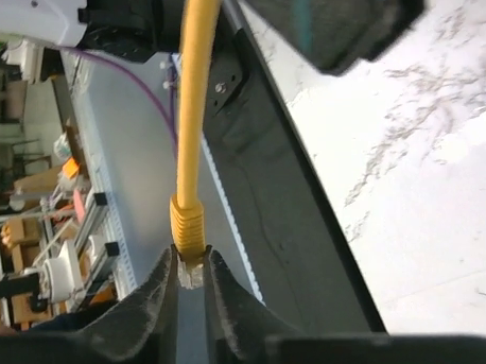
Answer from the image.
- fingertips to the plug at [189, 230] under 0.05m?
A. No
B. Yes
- B.
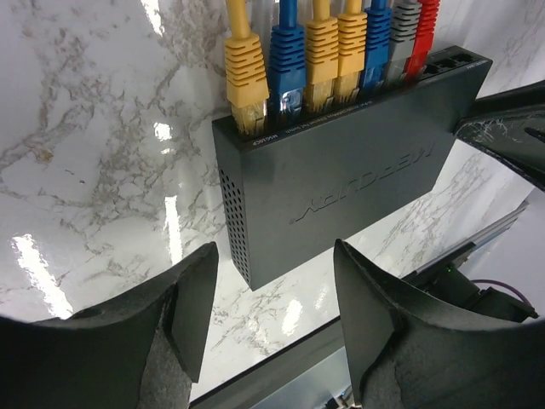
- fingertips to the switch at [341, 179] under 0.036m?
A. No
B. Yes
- A.
